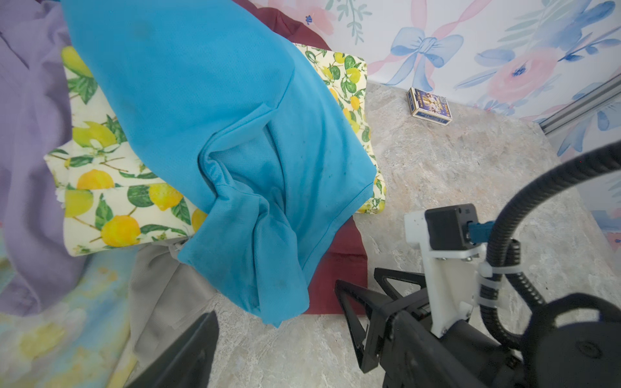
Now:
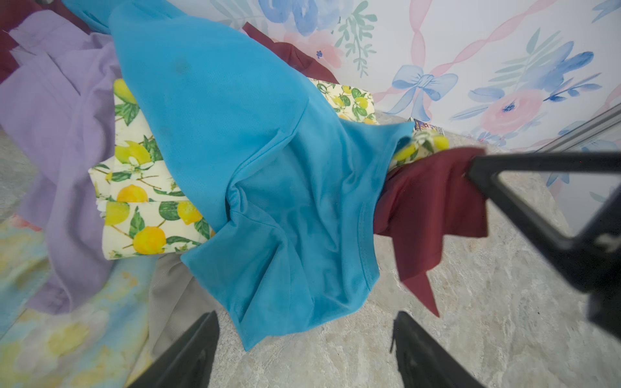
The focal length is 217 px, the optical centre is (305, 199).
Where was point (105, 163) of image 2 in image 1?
[63, 148]
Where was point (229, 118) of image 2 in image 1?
[199, 89]
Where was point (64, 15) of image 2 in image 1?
out of view
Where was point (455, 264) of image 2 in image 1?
hidden
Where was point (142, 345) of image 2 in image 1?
[123, 343]
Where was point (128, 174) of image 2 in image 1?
[89, 158]
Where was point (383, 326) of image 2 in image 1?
hidden
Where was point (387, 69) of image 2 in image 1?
[385, 33]
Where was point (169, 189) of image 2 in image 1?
[137, 171]
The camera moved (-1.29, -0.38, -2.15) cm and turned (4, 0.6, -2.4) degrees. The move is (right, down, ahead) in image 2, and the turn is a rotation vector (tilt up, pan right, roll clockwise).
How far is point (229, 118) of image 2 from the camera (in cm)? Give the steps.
Match in image 1: (199, 89)
Lens distortion: small, but non-square pixels can throw off triangulation
Estimated depth ~ 19.3 cm
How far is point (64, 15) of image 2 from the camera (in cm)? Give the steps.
Match in image 1: out of view, so can't triangulate
Estimated depth ~ 31.1 cm
